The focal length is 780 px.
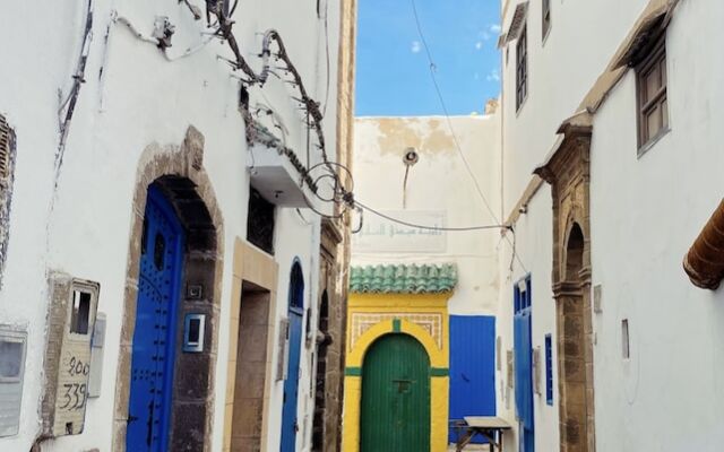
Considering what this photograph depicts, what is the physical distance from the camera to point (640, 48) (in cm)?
486

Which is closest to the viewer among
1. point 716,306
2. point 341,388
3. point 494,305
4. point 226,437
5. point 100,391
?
point 100,391

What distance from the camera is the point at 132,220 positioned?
10.6 ft

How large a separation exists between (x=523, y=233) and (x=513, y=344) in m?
1.92

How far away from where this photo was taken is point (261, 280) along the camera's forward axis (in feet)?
18.2

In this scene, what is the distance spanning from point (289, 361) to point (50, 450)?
424cm

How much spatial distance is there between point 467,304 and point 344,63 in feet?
18.7

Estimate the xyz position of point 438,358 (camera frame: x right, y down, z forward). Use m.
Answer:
(1.37, 2.39, 13.95)

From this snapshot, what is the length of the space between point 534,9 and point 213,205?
625 cm

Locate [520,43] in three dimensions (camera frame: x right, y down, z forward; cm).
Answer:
(214, -246, 1046)

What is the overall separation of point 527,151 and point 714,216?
665 centimetres

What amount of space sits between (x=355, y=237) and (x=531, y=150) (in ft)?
19.4

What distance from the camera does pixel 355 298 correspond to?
14344 mm

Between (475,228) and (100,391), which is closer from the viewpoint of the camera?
(100,391)

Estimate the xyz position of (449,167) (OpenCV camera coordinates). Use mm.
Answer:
(1676, -1114, 14836)

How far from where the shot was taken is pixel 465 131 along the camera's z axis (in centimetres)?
1490

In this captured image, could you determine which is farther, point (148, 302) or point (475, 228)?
point (475, 228)

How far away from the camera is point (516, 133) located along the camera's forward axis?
10844 millimetres

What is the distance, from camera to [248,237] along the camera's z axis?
557 cm

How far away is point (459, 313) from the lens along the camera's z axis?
14.1 meters

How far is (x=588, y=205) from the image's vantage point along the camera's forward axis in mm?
6320

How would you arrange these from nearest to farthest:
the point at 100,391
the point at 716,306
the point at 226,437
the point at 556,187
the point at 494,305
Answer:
the point at 100,391 < the point at 716,306 < the point at 226,437 < the point at 556,187 < the point at 494,305

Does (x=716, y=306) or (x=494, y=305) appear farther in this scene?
(x=494, y=305)
